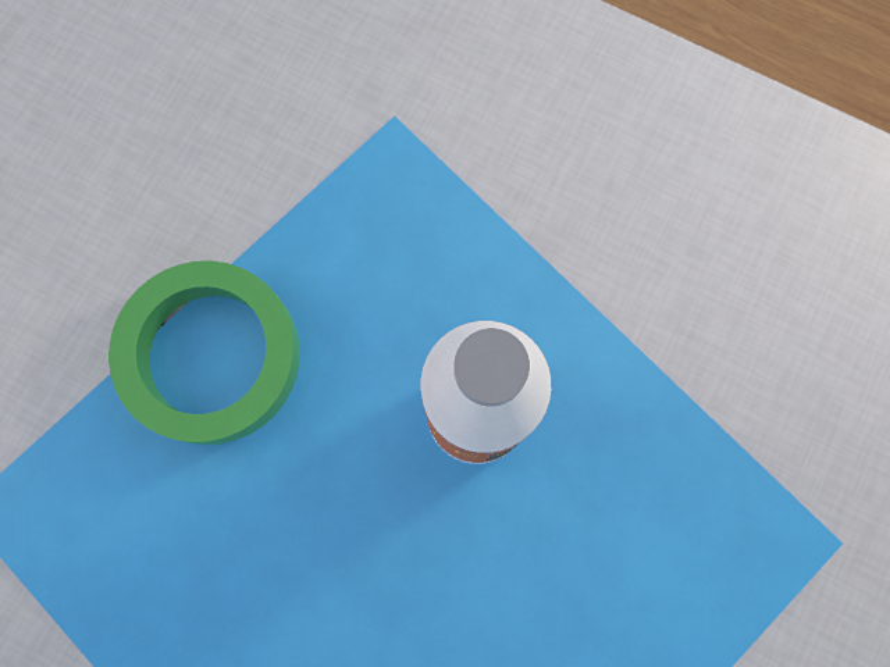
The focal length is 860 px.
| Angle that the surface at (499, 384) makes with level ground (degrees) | 0 |
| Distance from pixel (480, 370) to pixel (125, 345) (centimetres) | 26.0 |
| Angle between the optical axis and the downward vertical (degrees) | 11 |
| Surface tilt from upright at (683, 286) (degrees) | 90 |
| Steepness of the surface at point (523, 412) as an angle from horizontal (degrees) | 65 |
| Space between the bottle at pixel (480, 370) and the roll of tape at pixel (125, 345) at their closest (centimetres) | 8.2 |
